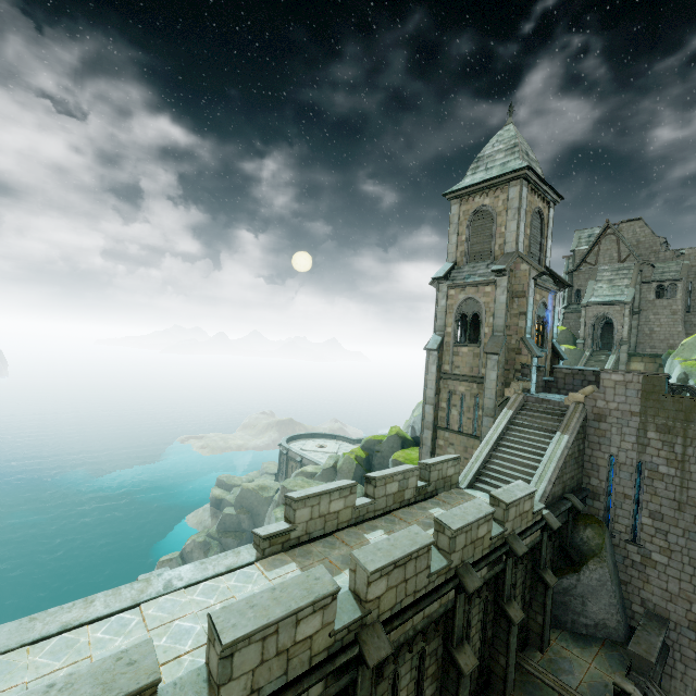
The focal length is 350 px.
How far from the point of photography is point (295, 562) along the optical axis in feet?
30.2

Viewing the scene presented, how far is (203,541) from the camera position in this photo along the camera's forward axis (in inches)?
1565

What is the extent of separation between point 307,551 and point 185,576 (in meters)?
3.10

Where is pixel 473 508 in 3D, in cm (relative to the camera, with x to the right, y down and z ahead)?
(368, 470, 1019)

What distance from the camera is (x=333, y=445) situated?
5662 cm

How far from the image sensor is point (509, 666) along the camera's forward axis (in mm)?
10727

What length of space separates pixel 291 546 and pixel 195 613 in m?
3.06

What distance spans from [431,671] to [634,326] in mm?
45931

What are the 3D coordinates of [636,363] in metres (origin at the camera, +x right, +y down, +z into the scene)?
(31.45, 1.72, 37.91)

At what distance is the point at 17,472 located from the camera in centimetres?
7912

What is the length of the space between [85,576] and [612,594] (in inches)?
2462

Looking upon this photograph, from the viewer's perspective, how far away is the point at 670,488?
46.5 ft

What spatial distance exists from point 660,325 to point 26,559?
289ft

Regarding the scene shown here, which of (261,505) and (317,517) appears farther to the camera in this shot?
(261,505)

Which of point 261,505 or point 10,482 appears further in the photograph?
point 10,482

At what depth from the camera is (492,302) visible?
69.0 feet

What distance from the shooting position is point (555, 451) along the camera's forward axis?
49.4 ft

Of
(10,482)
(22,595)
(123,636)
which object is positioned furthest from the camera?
(10,482)

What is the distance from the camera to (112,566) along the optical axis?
4931cm

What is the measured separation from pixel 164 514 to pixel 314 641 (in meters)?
68.0

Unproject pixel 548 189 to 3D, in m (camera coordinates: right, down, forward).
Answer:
(13.04, -10.28, 22.61)

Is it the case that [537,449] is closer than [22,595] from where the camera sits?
Yes

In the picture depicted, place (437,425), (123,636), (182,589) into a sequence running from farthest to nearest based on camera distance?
1. (437,425)
2. (182,589)
3. (123,636)
